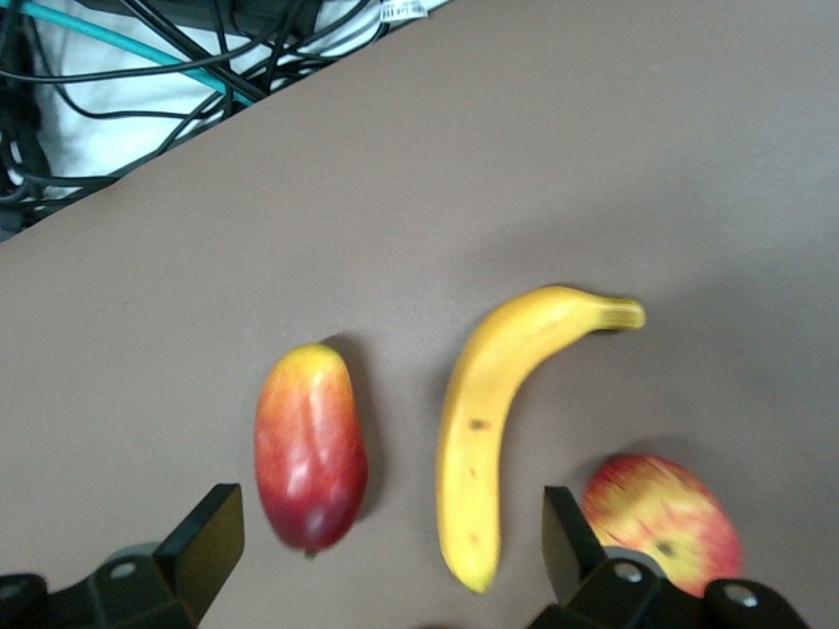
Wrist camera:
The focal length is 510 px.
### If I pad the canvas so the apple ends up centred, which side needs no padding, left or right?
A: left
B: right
A

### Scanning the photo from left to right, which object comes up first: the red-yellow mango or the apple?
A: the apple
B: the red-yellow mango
B

